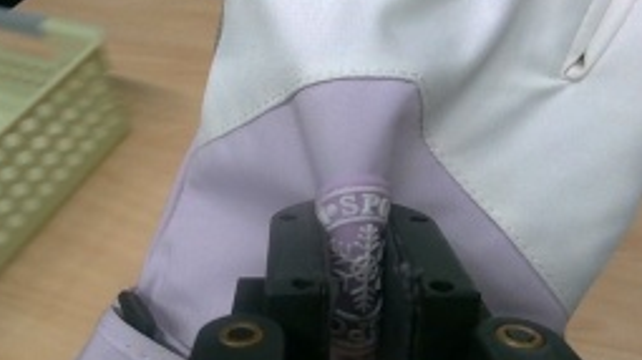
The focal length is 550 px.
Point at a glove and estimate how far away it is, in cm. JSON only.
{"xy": [461, 66], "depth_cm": 10.7}
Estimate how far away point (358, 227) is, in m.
0.095
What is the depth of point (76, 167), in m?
0.395
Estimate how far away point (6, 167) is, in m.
0.342
